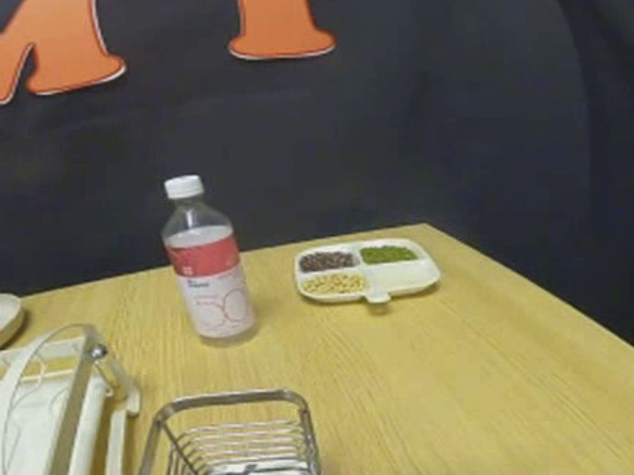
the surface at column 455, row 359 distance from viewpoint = 35.9 centimeters.
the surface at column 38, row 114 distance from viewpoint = 56.7 centimeters.
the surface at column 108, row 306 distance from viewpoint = 52.6 centimeters.
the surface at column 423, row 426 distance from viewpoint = 28.7 centimeters.
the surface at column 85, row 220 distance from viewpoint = 62.8 centimeters.
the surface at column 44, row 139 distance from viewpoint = 58.0 centimeters.
